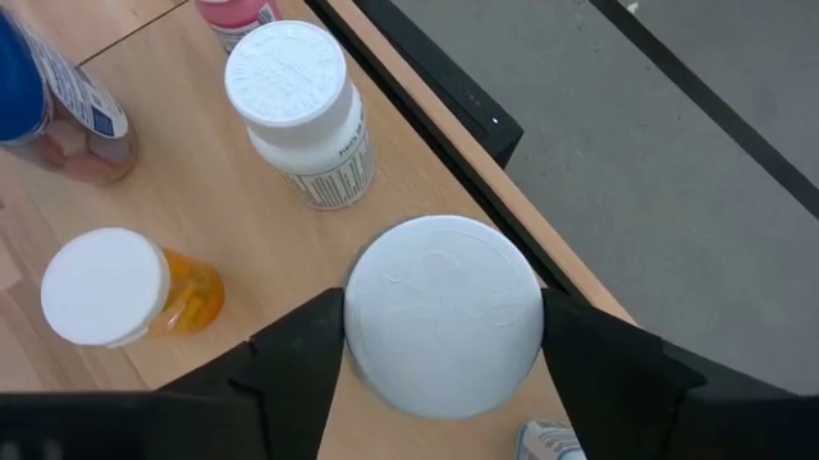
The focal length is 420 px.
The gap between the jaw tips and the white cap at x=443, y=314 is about 15 mm.
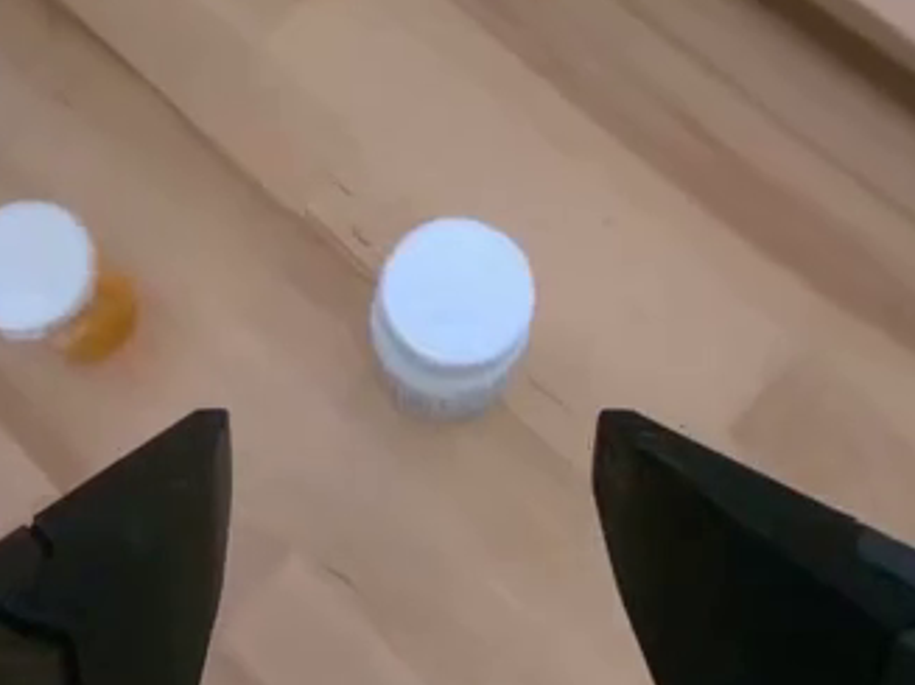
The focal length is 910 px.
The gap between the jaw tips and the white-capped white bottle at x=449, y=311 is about 147 mm.
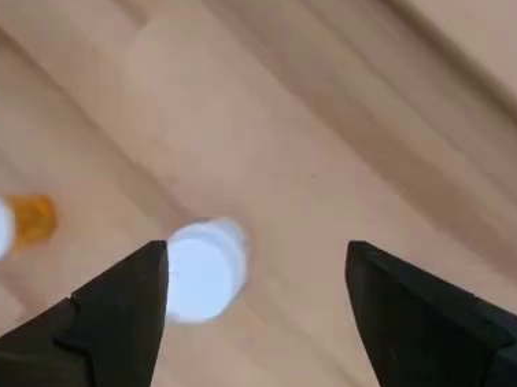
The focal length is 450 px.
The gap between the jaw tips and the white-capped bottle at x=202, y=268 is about 117 mm.
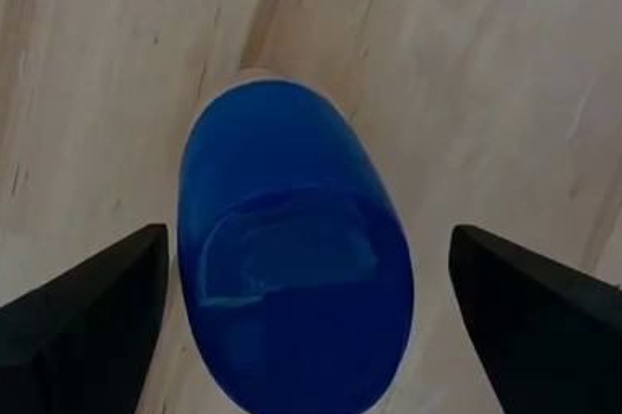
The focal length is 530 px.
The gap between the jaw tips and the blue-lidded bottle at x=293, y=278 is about 27 mm.
